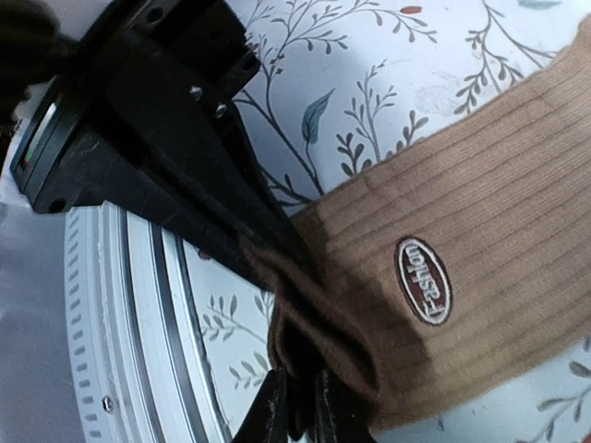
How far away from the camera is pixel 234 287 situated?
12.4 cm

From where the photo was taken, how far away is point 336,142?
12.3 centimetres

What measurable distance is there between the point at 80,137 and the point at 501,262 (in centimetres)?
13.1

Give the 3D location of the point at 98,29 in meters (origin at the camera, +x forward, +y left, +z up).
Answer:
(0.073, 0.063, 0.060)

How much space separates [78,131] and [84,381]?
0.545 ft

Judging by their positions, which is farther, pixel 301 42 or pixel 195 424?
pixel 301 42

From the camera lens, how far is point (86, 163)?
7.7 centimetres

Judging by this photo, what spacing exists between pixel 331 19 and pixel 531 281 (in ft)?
0.509

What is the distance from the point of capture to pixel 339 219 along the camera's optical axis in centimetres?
11.1

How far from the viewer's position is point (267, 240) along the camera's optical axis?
90 mm

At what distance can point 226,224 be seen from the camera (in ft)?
0.301

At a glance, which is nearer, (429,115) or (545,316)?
(545,316)

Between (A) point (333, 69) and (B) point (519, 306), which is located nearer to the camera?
(B) point (519, 306)

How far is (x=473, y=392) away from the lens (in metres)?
0.075

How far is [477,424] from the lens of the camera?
0.235ft

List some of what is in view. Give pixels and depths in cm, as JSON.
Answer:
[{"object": "oval label", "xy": [423, 280], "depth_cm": 9.1}, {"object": "socks", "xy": [489, 221], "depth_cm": 8.6}]

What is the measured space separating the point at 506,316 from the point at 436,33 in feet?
0.397

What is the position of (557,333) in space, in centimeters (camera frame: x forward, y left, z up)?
(6.8, -7.8, -3.4)
